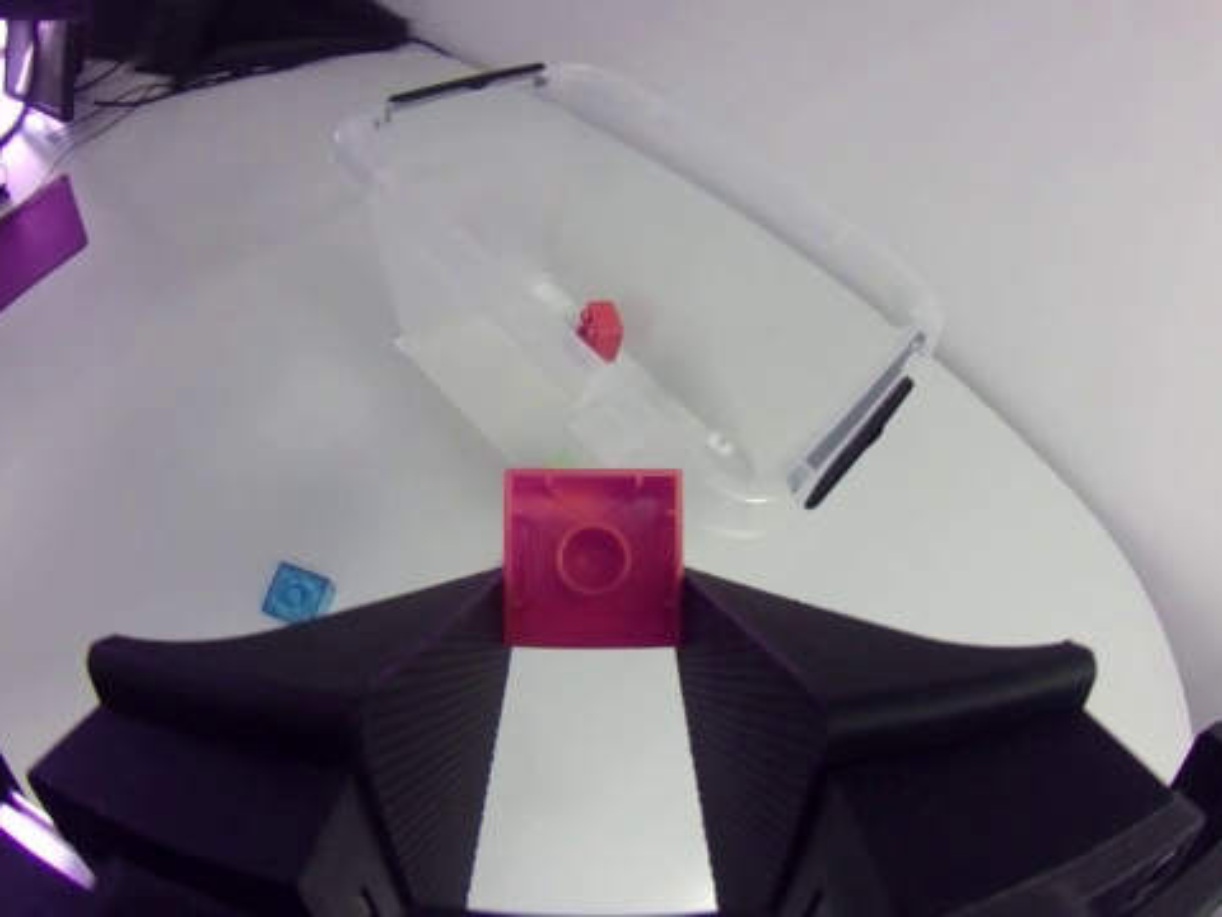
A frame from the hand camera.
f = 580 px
Edge to edge, the magenta brick at x=596, y=554 spans 32 mm.
